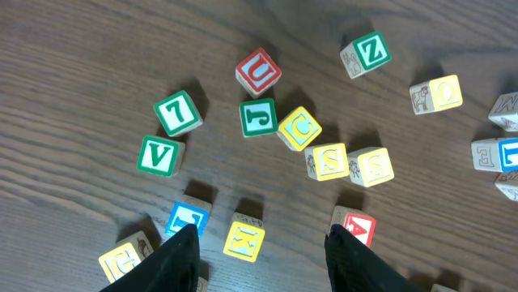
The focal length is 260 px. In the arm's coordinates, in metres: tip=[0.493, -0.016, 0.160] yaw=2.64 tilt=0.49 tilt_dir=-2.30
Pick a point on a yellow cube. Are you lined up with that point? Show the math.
Yellow cube: at (326, 156)
Where the gripper would land: (239, 184)
Gap right in the picture: about 0.076 m
Gap up in the picture: about 0.028 m
Picture right, in the arm's axes = (cos(yaw), sin(yaw)) = (cos(2.64), sin(2.64)) = (-0.877, 0.481)
Picture up, in the arm's axes = (-sin(yaw), cos(yaw)) = (-0.481, -0.877)
Move = gap right * picture right + gap up * picture up = 0.076 * (-0.877, 0.481) + 0.028 * (-0.481, -0.877) = (-0.080, 0.012) m
Target = tip + move = (0.493, -0.016) + (-0.080, 0.012) = (0.413, -0.004) m
Distance to move = sqrt((-0.080)^2 + 0.012^2) = 0.081 m
Lined up (within 0.02 m)? 0.081 >= 0.02, so no
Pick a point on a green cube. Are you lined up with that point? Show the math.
Green cube: at (257, 114)
Where the gripper would land: (239, 184)
Gap right in the picture: about 0.014 m
Gap up in the picture: about 0.065 m
Picture right, in the arm's axes = (cos(yaw), sin(yaw)) = (cos(2.64), sin(2.64)) = (-0.877, 0.481)
Picture up, in the arm's axes = (-sin(yaw), cos(yaw)) = (-0.481, -0.877)
Move = gap right * picture right + gap up * picture up = 0.014 * (-0.877, 0.481) + 0.065 * (-0.481, -0.877) = (-0.044, -0.050) m
Target = tip + move = (0.493, -0.016) + (-0.044, -0.050) = (0.449, -0.066) m
Distance to move = sqrt((-0.044)^2 + (-0.050)^2) = 0.067 m
Lined up (within 0.02 m)? 0.067 >= 0.02, so no
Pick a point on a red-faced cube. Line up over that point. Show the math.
Red-faced cube: at (257, 72)
Where the gripper would land: (239, 184)
Gap right in the picture: about 0.013 m
Gap up in the picture: about 0.101 m
Picture right, in the arm's axes = (cos(yaw), sin(yaw)) = (cos(2.64), sin(2.64)) = (-0.877, 0.481)
Picture up, in the arm's axes = (-sin(yaw), cos(yaw)) = (-0.481, -0.877)
Move = gap right * picture right + gap up * picture up = 0.013 * (-0.877, 0.481) + 0.101 * (-0.481, -0.877) = (-0.060, -0.082) m
Target = tip + move = (0.493, -0.016) + (-0.060, -0.082) = (0.433, -0.098) m
Distance to move = sqrt((-0.060)^2 + (-0.082)^2) = 0.102 m
Lined up already (within 0.02 m)? 0.102 >= 0.02, so no
